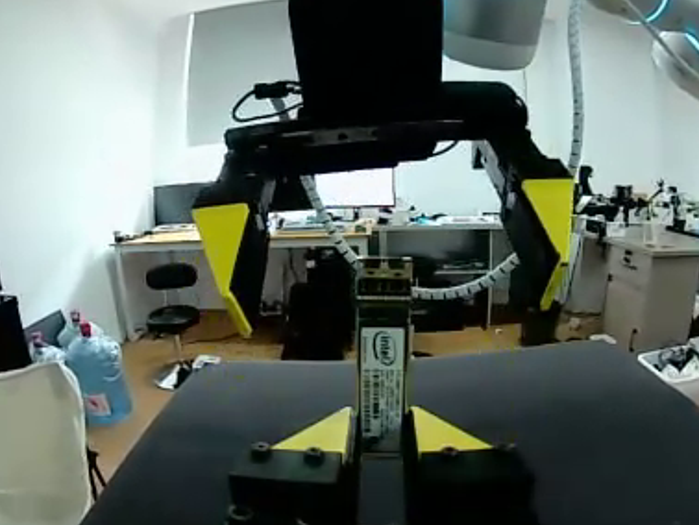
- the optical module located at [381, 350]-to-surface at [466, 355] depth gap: 18.1 in
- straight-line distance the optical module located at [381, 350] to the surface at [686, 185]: 132.3 in
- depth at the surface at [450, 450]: 3.3 in
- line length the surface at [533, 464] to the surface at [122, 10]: 132.6 in
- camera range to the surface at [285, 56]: 106.0 in
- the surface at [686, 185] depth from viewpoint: 84.2 in
